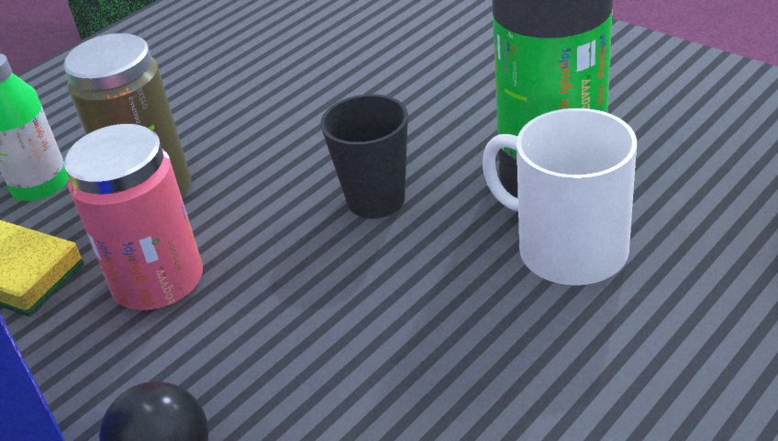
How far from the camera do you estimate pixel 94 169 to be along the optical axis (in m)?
0.669

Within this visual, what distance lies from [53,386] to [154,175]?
169mm

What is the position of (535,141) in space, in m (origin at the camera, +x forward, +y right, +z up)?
(0.719, 0.109, 0.058)

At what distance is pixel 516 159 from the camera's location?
0.774 meters

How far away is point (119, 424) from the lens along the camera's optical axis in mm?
581

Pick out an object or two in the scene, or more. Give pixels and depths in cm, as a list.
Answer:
- mug (571, 208): 67.0 cm
- cup (372, 161): 75.3 cm

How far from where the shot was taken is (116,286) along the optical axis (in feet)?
2.387

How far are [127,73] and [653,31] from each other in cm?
52.7

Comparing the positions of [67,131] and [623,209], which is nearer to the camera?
[623,209]

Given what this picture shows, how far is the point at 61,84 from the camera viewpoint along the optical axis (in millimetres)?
1023

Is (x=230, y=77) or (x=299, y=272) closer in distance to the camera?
(x=299, y=272)

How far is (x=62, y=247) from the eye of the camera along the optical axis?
77.5 cm

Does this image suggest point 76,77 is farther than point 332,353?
Yes

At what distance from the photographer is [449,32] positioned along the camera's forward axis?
40.19 inches

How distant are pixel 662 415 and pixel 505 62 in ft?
0.913

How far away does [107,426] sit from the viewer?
1.923 feet

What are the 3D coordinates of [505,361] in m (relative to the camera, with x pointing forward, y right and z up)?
(0.668, 0.081, -0.097)

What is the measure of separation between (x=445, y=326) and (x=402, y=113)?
0.592ft
